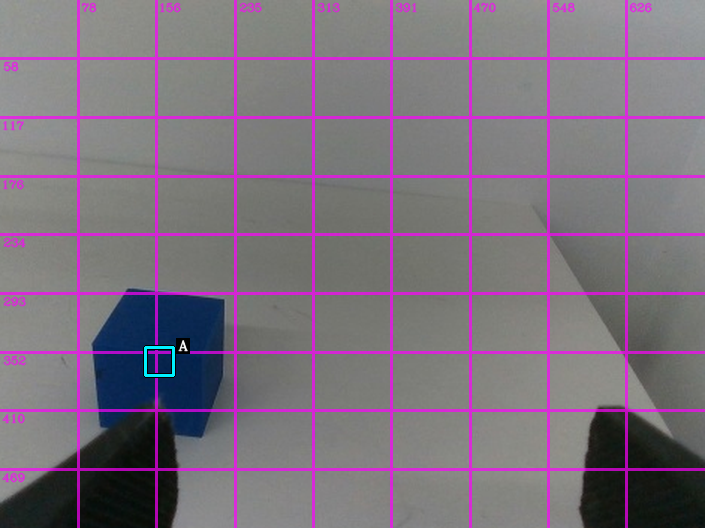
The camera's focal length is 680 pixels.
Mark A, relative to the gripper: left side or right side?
To reach mark A, the hand has to go left.
